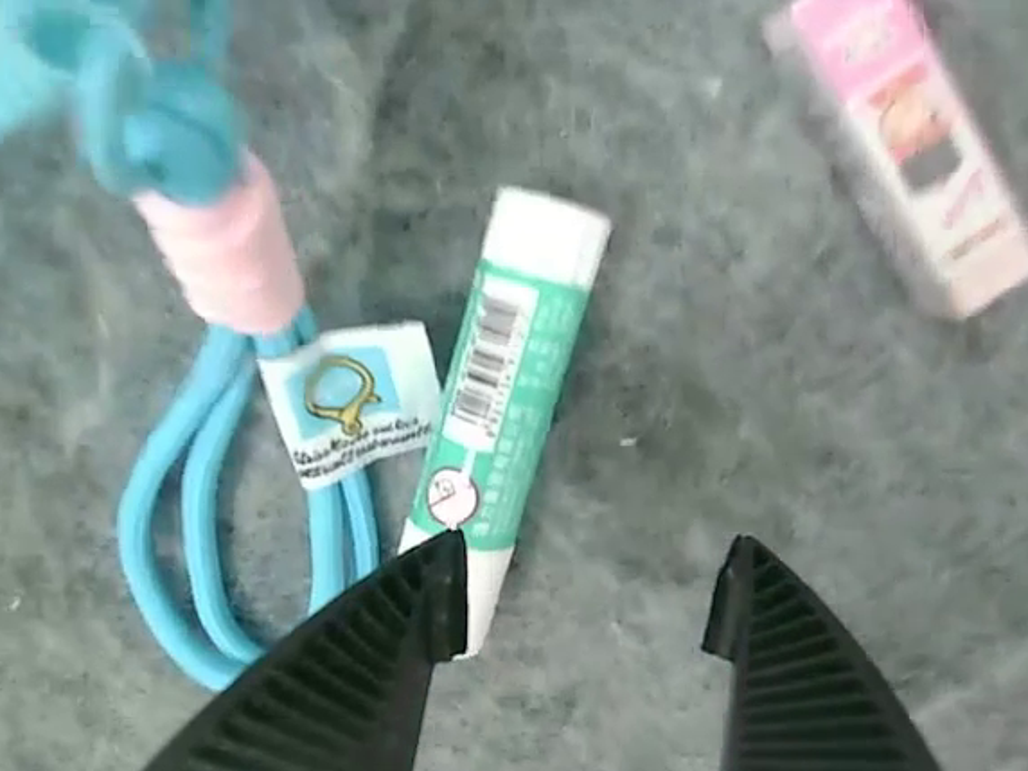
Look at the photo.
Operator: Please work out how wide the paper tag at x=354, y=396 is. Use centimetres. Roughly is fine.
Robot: 3 cm
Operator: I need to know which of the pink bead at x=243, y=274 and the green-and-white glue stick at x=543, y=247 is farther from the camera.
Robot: The green-and-white glue stick
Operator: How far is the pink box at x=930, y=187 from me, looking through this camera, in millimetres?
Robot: 134 mm
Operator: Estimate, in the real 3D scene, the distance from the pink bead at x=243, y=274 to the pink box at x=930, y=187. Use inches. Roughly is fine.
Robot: 4 in
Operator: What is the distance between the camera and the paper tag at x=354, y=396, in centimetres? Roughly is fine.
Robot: 14 cm
